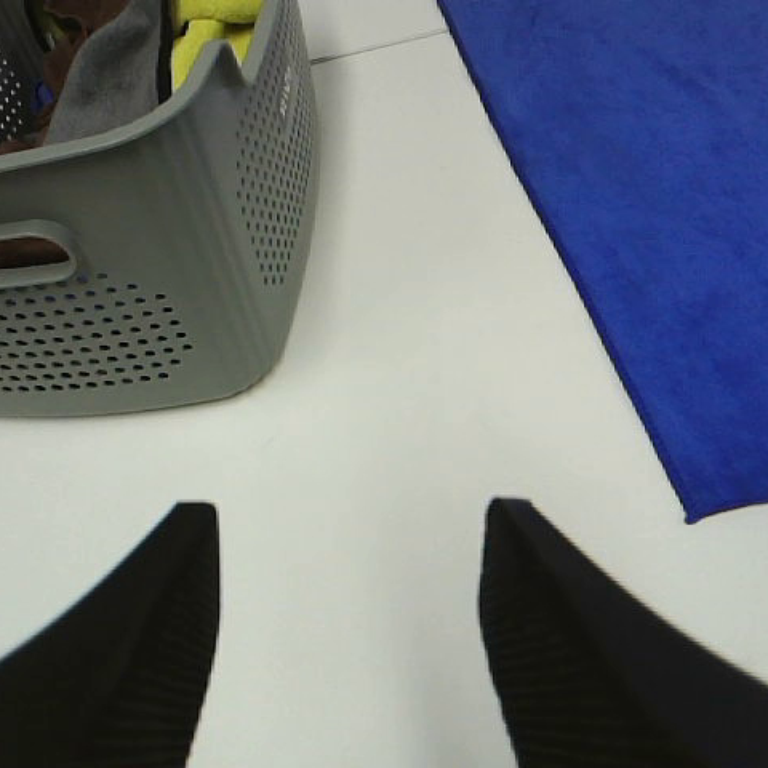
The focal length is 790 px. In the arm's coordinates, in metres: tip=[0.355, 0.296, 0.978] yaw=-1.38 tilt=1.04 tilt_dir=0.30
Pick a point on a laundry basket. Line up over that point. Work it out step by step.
Laundry basket: at (157, 303)
Spot straight below the gripper: below the picture
Gap right in the picture ≈ -0.123 m
Gap up in the picture ≈ 0.214 m
Picture right, in the arm's axes = (cos(yaw), sin(yaw)) = (cos(-1.38), sin(-1.38)) = (0.190, -0.982)
Picture up, in the arm's axes = (-sin(yaw), cos(yaw)) = (0.982, 0.190)
Move = gap right * picture right + gap up * picture up = -0.123 * (0.190, -0.982) + 0.214 * (0.982, 0.190) = (0.187, 0.161) m
New position = tip + move = (0.355, 0.296) + (0.187, 0.161) = (0.542, 0.457) m
Distance to move = sqrt(0.187^2 + 0.161^2) = 0.247 m
Lined up to begin with (within 0.02 m)? 0.247 >= 0.02, so no
